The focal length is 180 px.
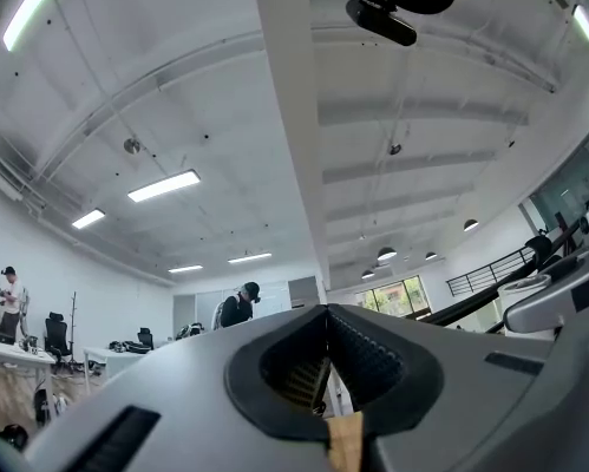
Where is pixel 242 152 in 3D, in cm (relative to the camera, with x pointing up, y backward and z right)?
(137.0, -282.1, -90.2)

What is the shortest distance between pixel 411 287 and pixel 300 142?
812.9 cm

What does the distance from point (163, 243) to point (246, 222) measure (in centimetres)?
289.1

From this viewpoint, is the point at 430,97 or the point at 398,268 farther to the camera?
the point at 398,268

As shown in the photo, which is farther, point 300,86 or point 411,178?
point 411,178

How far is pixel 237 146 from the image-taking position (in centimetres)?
270.1

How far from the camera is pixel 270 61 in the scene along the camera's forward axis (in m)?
0.62

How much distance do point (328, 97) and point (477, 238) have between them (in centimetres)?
726.2

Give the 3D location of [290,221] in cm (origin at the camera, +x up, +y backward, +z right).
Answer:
(40.5, -494.9, -10.3)

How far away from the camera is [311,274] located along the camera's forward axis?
227.74 inches

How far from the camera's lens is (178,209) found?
389.1cm

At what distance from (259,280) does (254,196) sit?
3089 mm

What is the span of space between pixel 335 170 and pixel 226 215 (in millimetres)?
2785

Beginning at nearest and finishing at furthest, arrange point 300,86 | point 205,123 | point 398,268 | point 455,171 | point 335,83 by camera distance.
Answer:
1. point 300,86
2. point 335,83
3. point 205,123
4. point 455,171
5. point 398,268

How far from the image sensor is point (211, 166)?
300.2 cm

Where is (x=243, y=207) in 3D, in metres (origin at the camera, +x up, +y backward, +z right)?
(0.658, -4.138, -1.186)

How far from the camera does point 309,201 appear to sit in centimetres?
167.4

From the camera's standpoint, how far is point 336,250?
6.50m

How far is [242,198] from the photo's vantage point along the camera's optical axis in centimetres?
386.9

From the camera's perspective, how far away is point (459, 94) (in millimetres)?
1688

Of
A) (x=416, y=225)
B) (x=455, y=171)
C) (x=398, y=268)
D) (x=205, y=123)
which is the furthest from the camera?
(x=398, y=268)

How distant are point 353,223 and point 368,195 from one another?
3.883 ft

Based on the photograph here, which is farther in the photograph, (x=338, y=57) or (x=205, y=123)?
(x=205, y=123)
